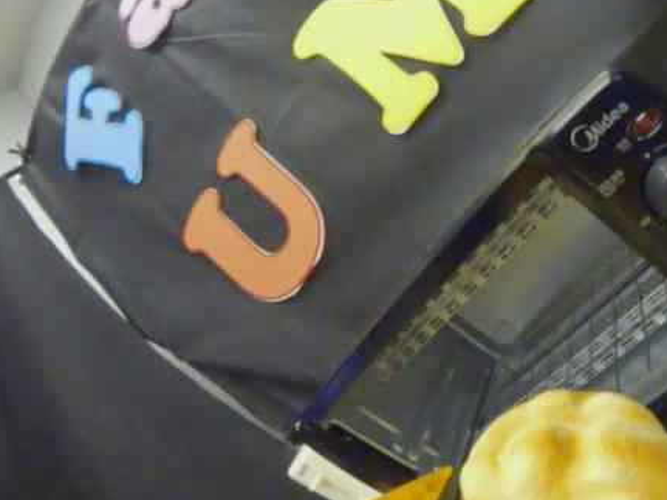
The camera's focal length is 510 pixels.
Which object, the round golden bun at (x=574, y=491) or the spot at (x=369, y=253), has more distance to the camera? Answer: The spot at (x=369, y=253).
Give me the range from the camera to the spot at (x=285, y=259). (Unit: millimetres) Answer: ~972 millimetres.
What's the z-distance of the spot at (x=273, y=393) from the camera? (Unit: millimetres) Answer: ~1137 millimetres.
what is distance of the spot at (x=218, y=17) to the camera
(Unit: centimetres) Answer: ~89 centimetres.
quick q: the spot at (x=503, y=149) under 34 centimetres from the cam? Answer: No.
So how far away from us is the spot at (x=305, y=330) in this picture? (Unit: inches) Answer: ~40 inches.
